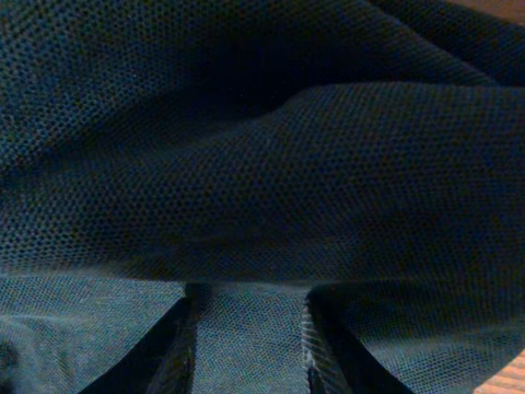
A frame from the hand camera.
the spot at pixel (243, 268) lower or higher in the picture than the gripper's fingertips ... Higher.
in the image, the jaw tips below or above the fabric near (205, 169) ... Below.
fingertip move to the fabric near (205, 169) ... 1 centimetre left, 5 centimetres up, 1 centimetre back.
